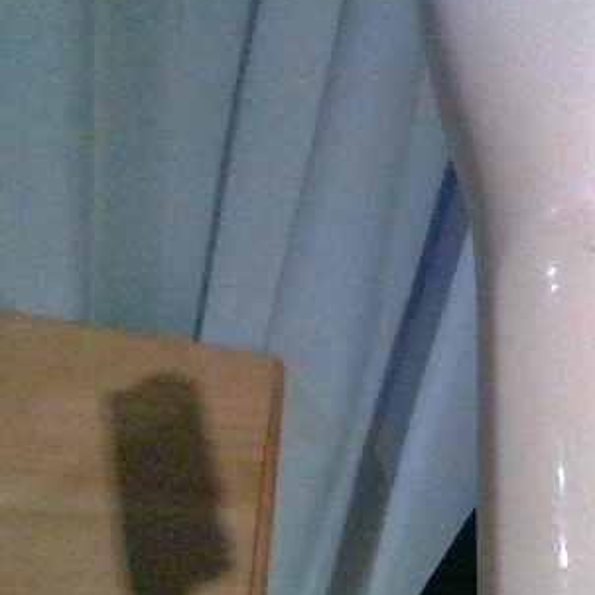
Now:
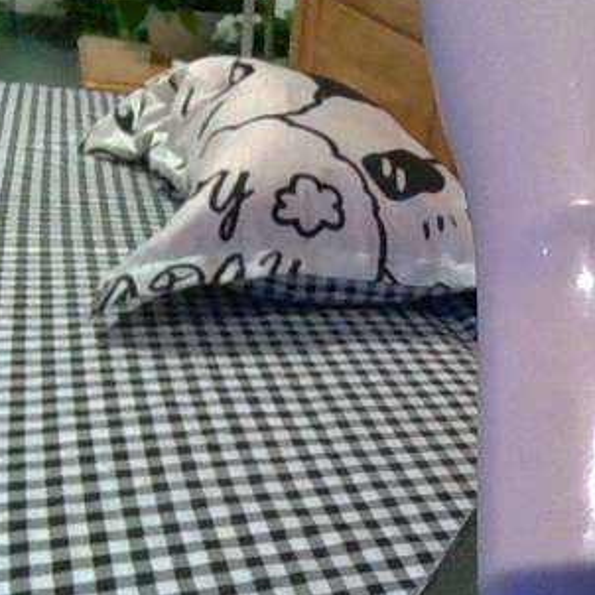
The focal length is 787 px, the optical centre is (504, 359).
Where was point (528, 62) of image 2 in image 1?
moved
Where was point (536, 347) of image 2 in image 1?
moved
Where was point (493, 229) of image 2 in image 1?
moved
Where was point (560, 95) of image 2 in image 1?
moved
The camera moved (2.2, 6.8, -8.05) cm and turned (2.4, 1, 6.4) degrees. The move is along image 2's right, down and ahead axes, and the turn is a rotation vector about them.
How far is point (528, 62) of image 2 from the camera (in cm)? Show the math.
In image 1: it moved, so can't triangulate
Depth: about 8.8 cm
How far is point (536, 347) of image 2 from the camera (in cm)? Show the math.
In image 1: it moved, so can't triangulate
Depth: about 7.8 cm
